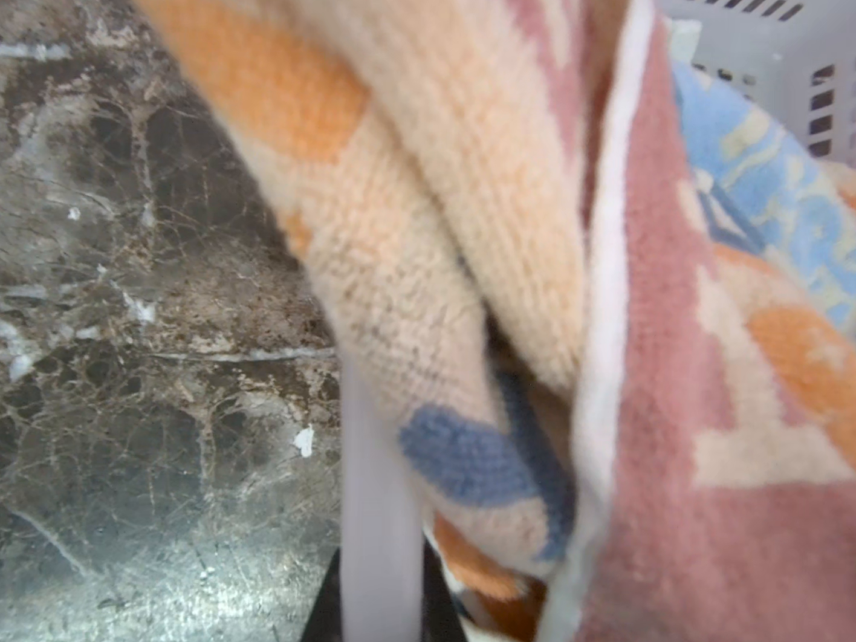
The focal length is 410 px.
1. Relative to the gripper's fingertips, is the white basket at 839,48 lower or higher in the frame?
In the frame, the white basket at 839,48 appears higher than the gripper's fingertips.
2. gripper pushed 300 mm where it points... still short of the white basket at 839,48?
No
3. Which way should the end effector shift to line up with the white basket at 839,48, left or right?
Going by the photo, right.
